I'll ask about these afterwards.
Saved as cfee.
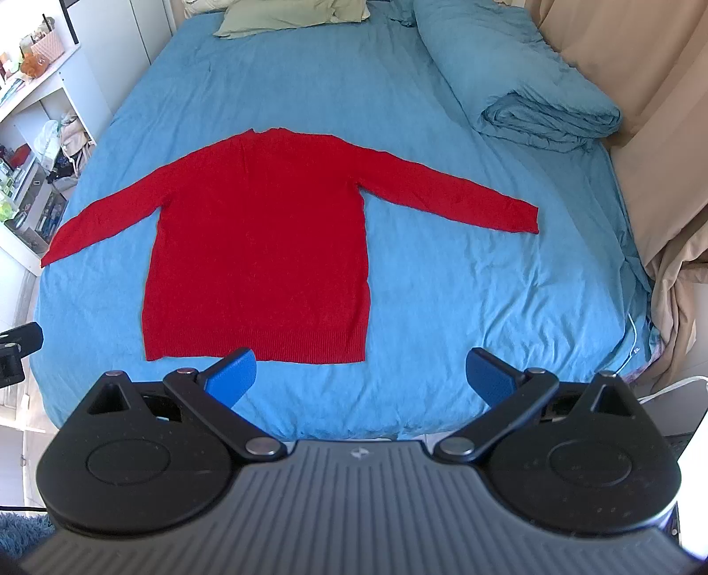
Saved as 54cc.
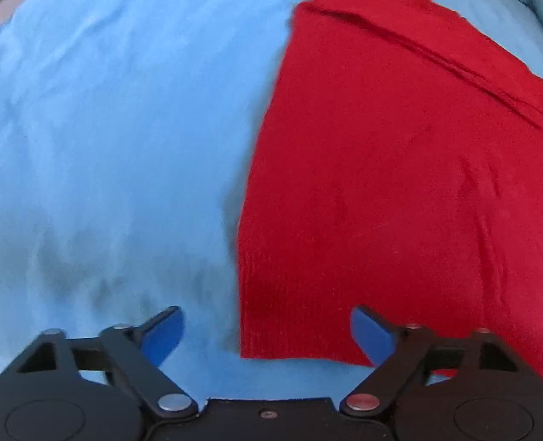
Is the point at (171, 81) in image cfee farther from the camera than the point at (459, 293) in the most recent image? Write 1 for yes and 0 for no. 1
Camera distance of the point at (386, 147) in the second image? 21.2 cm
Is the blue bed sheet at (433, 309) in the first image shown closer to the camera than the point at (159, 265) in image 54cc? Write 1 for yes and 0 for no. 0
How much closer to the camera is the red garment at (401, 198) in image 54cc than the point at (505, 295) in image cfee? 41.3 cm
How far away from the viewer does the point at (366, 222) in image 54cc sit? 18.5 cm
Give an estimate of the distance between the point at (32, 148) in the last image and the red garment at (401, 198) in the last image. 25.3 cm
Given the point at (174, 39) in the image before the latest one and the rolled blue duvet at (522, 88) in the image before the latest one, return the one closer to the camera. the rolled blue duvet at (522, 88) in the image before the latest one
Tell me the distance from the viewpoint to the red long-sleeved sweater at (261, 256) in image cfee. 58.9 cm
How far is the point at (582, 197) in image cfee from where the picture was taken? 74.4 cm
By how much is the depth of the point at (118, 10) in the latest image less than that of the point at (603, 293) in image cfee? 38.6 cm
